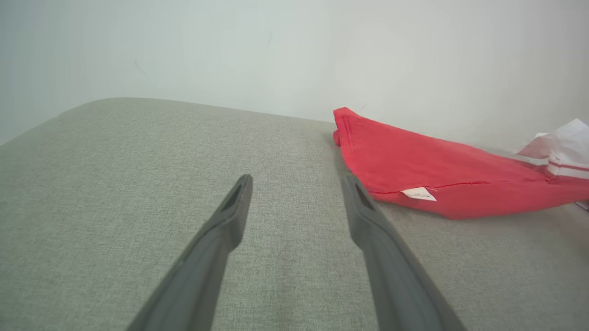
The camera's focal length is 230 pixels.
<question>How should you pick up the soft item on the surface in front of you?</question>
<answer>Pinch a raised fold or edge and lift gently</answer>
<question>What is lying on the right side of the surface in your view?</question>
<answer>A piece of red and white fabric</answer>
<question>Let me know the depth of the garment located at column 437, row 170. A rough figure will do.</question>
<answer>roughly 11 inches</answer>
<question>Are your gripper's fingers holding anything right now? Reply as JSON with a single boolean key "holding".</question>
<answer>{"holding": false}</answer>
